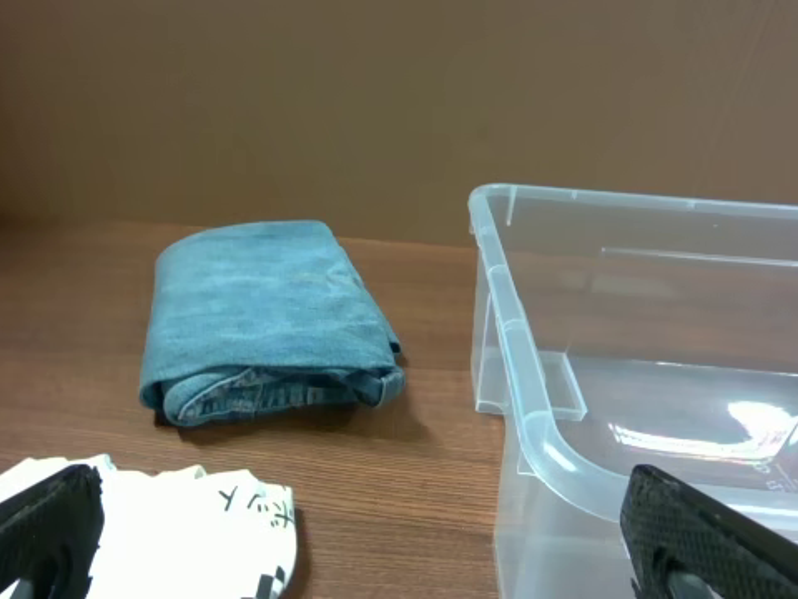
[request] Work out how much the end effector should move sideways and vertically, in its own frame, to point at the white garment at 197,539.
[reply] left: 0.076 m and down: 0.131 m
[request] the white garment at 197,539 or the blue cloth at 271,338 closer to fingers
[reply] the white garment
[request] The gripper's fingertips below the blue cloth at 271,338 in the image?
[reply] yes
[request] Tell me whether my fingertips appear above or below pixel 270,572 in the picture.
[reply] above
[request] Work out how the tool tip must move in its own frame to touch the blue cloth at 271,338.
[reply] left: 0.062 m, down: 0.105 m and forward: 0.236 m
